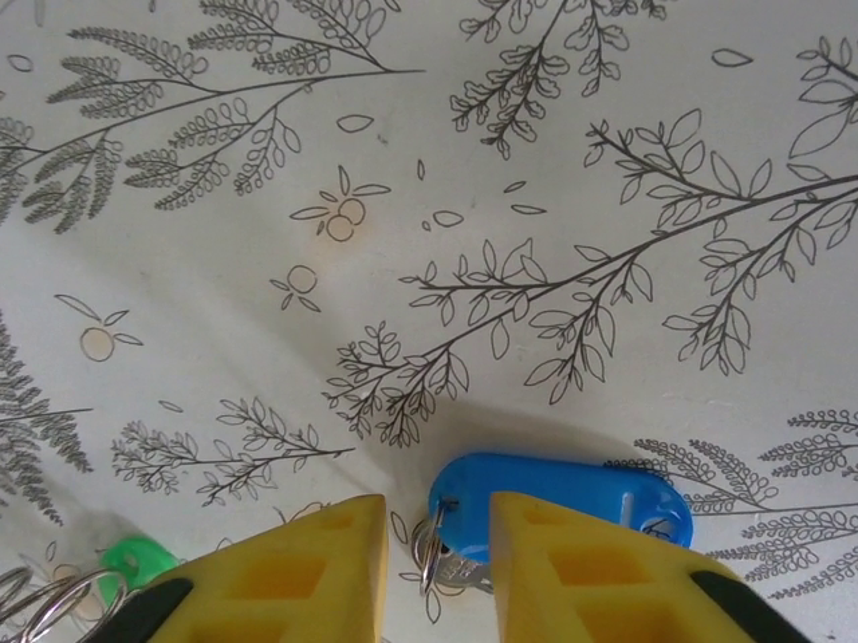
If I poke the left side of the blue key at column 575, row 493, as seen in the image, does it move closer to the green key at column 136, row 557?
Answer:
no
To bring the blue key at column 575, row 493 toward the green key at column 136, row 557, should the gripper drag it rightward in the image?
Answer:
no
